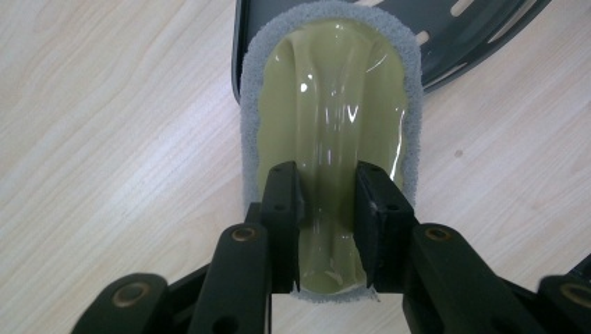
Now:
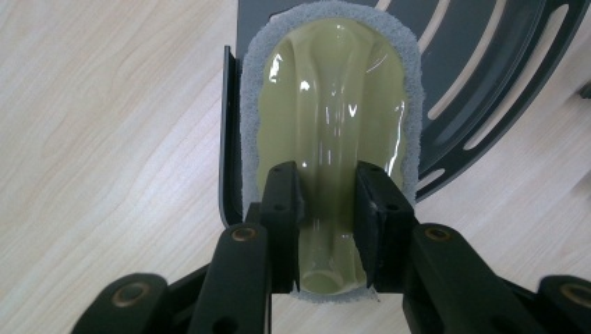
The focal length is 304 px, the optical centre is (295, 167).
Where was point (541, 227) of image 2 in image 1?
[555, 141]
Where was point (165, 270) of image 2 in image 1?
[166, 167]
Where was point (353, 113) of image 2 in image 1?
moved
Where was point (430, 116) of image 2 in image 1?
[452, 12]
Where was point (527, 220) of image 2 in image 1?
[542, 133]
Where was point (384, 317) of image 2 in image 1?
hidden
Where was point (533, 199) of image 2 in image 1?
[549, 111]
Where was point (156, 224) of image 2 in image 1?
[159, 116]
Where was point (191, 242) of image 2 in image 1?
[196, 138]
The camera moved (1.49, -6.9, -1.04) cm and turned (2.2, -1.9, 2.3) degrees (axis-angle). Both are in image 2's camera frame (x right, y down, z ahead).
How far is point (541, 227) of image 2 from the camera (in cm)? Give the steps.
Match in image 1: (555, 141)
Lens distortion: small
Corrected for the turn = (555, 141) rotated by (-2.2, 1.9, -2.3) degrees = (571, 141)
Disparity in y = 141 - 227 = -86 px
Pixels from centre = 141 - 167 = -26 px
Depth = (focal length * move down - pixels from centre * move ahead) / disparity = (304 * (-6.9) - (-26) * (-1.04)) / (-86) = (-2097.6 - 27.04) / (-86) = -2124.64 / (-86) = 24.7 cm
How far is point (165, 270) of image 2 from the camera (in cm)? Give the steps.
Match in image 1: (166, 167)
Lens distortion: small
Corrected for the turn = (166, 167) rotated by (-2.2, 1.9, -2.3) degrees = (178, 184)
Disparity in y = 184 - 270 = -86 px
Pixels from centre = 184 - 167 = 17 px
Depth = (focal length * move down - pixels from centre * move ahead) / disparity = (304 * (-6.9) - 17 * (-1.04)) / (-86) = (-2097.6 - (-17.68)) / (-86) = -2079.92 / (-86) = 24.2 cm
